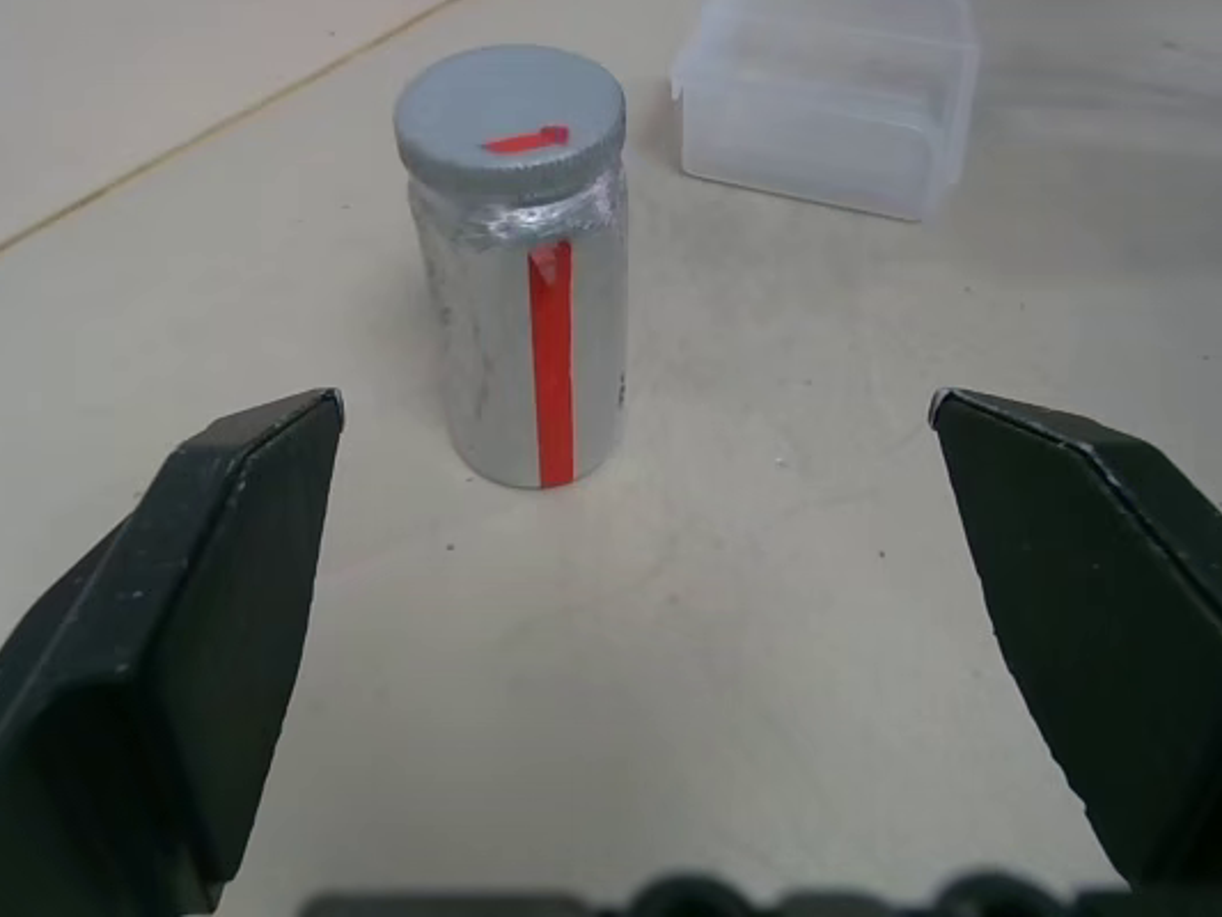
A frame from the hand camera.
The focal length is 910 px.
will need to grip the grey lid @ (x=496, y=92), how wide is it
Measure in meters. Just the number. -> 0.048
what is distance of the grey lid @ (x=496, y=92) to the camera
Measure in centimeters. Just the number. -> 19.3
